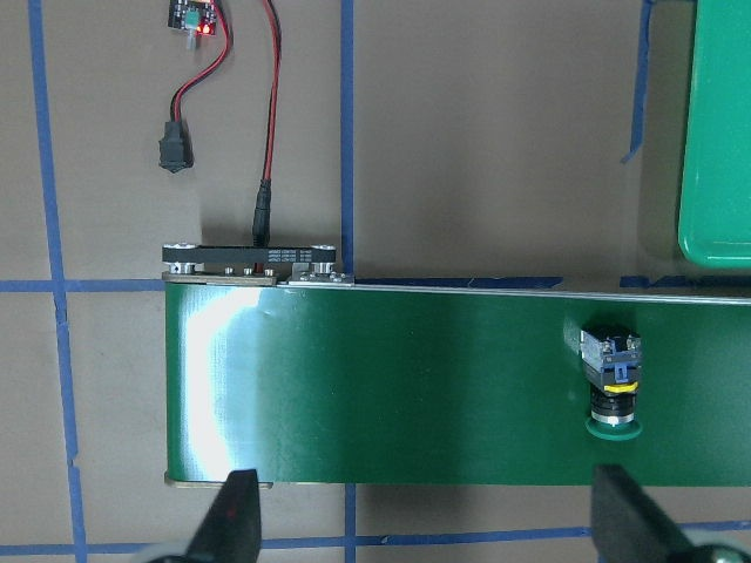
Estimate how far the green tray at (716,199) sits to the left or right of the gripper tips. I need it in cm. right by 27.6 centimeters
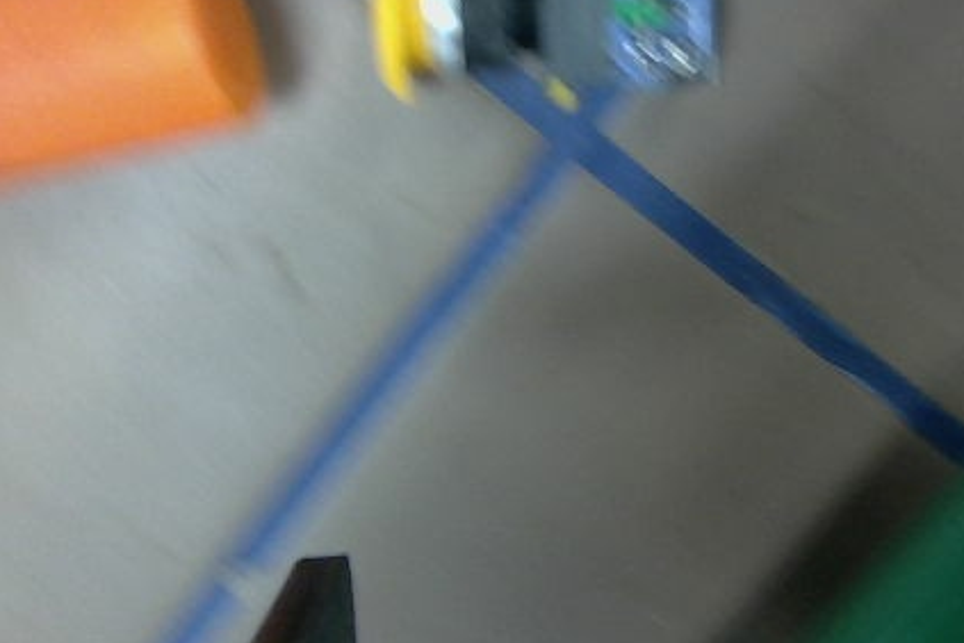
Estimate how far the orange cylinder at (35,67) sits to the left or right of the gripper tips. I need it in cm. left by 13.0 centimeters
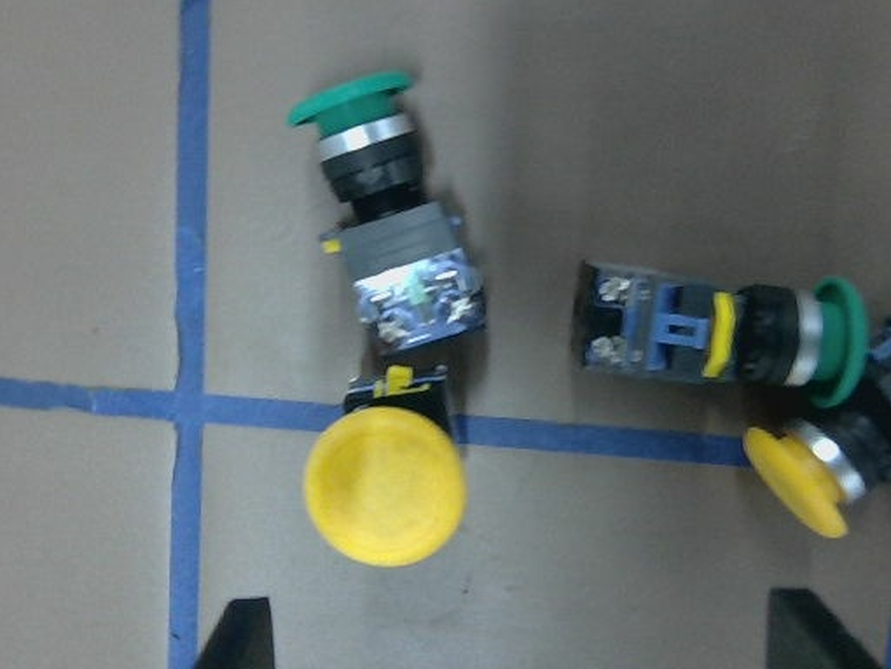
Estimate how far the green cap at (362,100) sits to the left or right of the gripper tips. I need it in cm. left by 3.7 centimeters
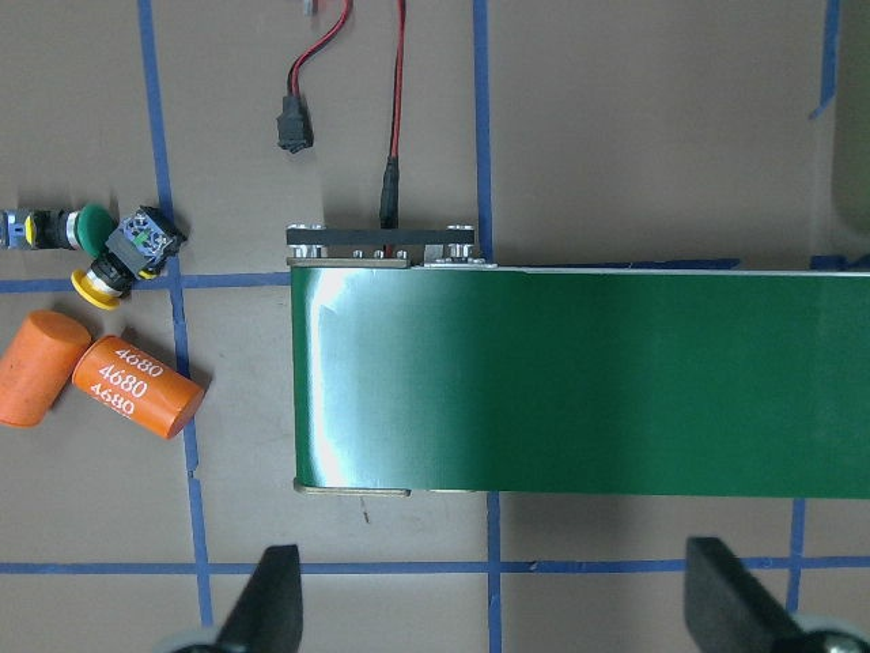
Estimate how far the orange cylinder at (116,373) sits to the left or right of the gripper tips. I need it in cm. left by 24.9 centimeters
